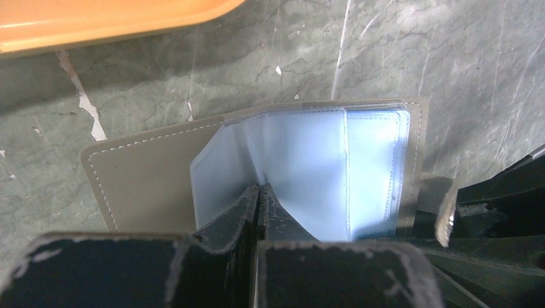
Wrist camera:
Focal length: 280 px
Give the lateral move that would center the gripper on the shallow orange tray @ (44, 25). Report lengths in millimeters.
Answer:
69 millimetres left
Given the gripper's current pointing direction, how far ahead of the fingertips is the shallow orange tray in millimeters?
Answer:
Approx. 9 millimetres
